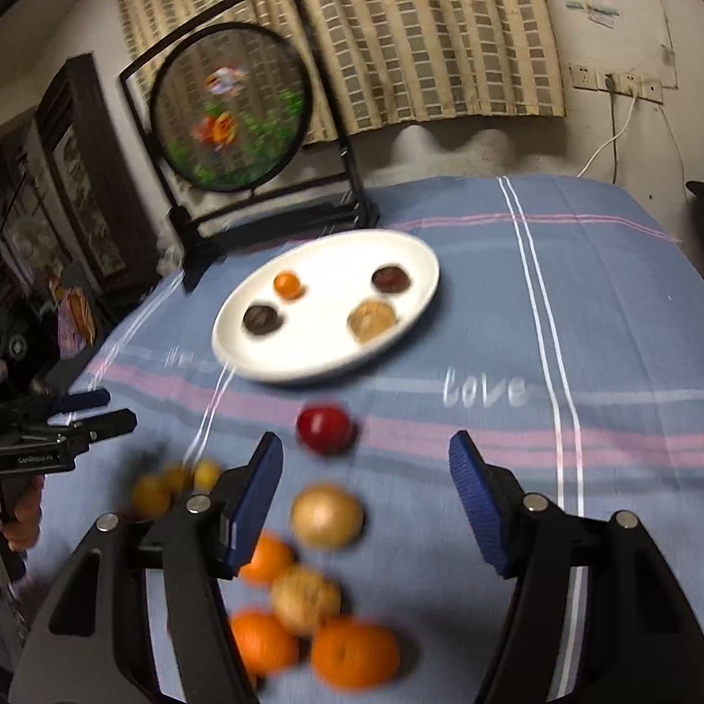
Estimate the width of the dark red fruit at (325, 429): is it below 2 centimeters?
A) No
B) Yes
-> A) No
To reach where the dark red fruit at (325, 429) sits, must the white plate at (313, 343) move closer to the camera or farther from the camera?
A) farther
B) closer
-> B) closer
